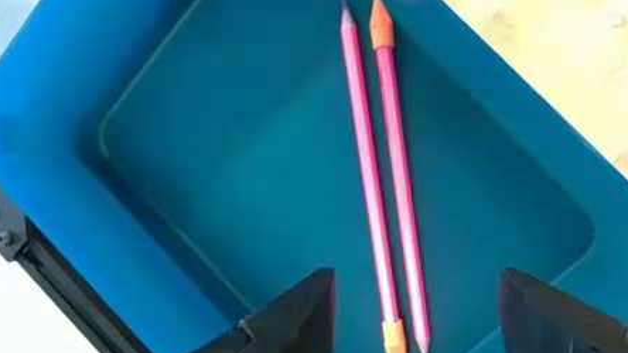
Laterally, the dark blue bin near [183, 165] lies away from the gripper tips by 12 centimeters to the left.
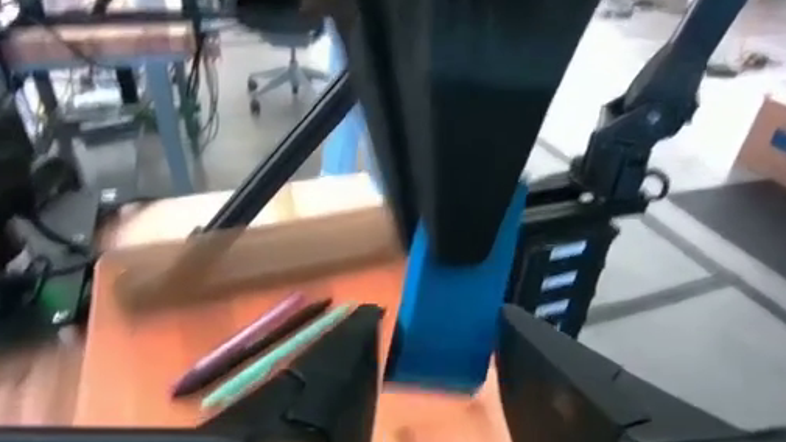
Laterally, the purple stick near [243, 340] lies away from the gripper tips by 13 centimeters to the left.
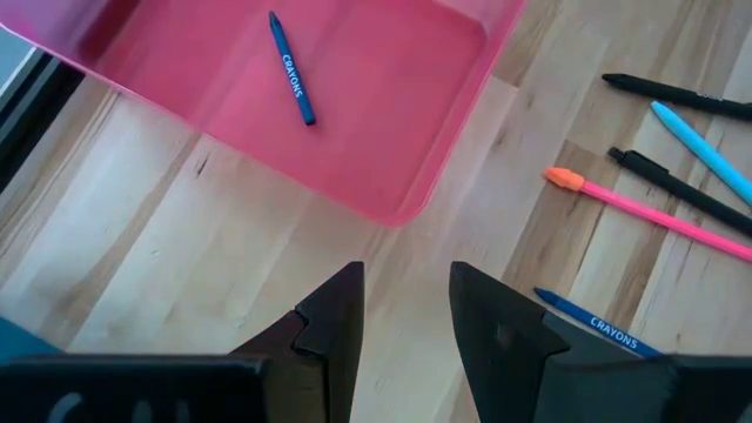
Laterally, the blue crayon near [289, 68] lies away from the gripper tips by 7 centimeters to the left.
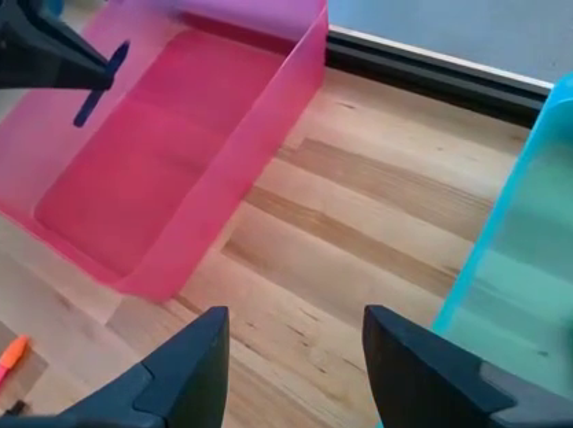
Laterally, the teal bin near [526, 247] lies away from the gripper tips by 16 centimeters to the right.
